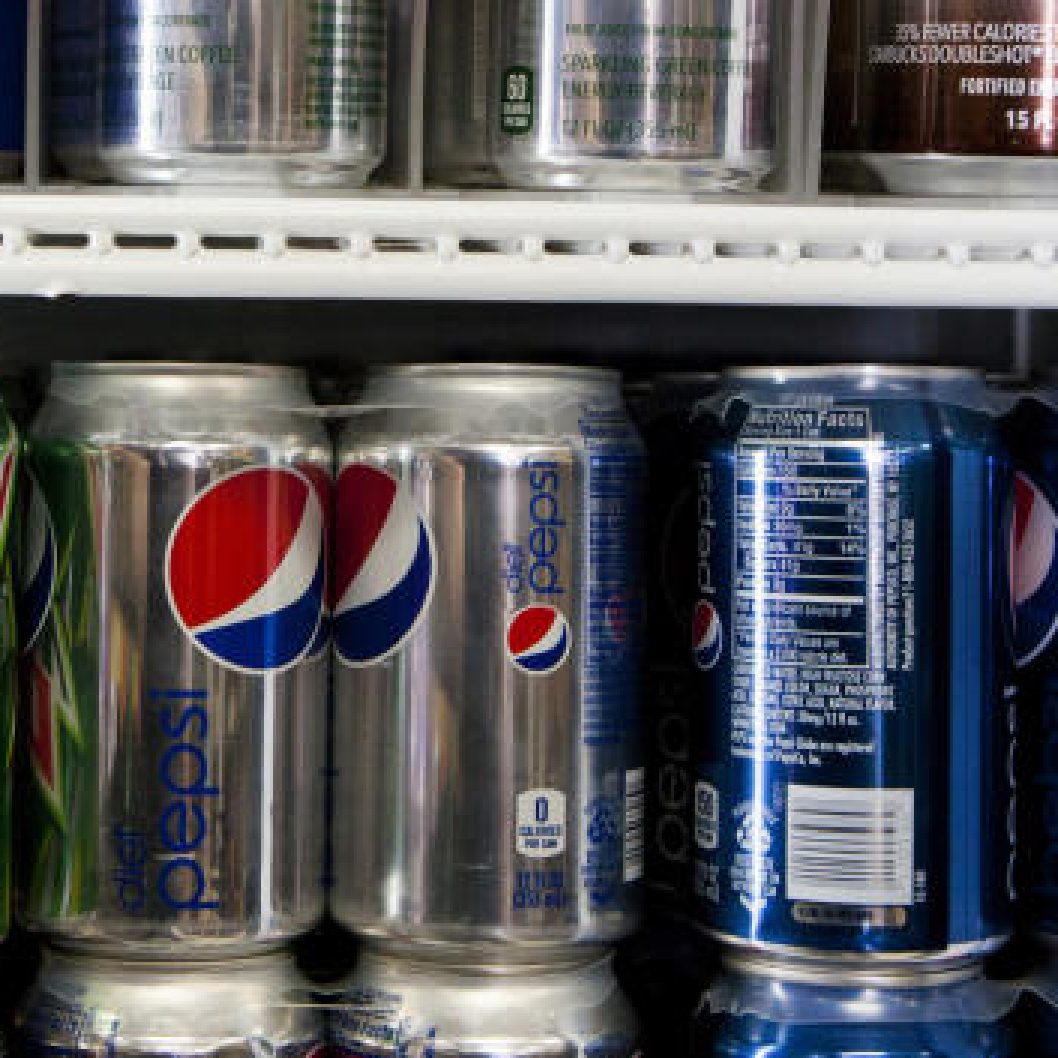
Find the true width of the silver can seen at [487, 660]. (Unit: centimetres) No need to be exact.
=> Around 6 centimeters across.
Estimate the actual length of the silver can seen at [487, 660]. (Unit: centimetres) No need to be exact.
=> Estimated 12 centimeters.
